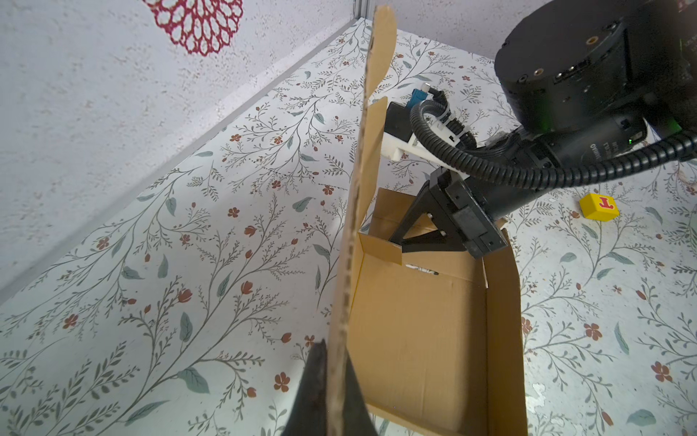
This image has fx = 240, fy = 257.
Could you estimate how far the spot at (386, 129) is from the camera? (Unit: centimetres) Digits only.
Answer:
21.8
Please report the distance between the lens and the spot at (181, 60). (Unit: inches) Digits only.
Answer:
14.6
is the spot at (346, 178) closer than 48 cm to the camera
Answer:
yes
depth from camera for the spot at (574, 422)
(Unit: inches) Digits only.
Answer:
9.2
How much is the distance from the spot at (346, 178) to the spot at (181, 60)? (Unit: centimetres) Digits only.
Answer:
30.0
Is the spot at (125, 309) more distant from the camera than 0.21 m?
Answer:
yes
